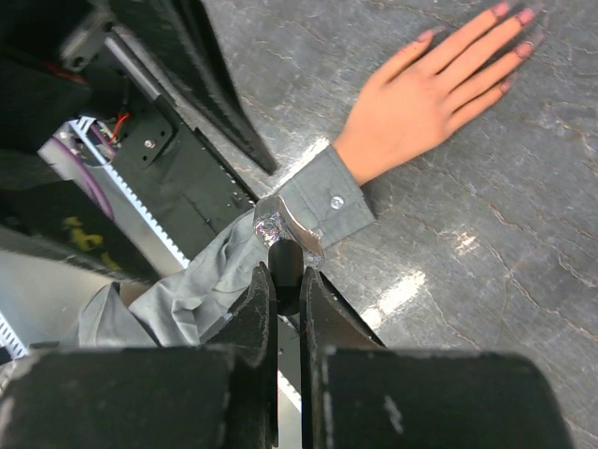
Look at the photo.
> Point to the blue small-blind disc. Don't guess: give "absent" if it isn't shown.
absent
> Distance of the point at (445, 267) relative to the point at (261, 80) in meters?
0.27m.
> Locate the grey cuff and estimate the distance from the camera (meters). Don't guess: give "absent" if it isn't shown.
(328, 199), 0.33m
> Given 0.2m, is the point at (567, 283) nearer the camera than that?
No.
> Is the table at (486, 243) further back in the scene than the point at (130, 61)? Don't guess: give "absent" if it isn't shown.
No.
